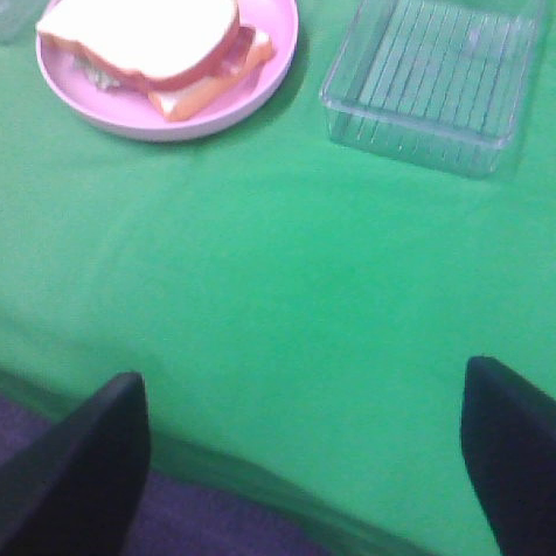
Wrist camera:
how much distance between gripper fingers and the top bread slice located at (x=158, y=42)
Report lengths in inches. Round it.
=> 16 in
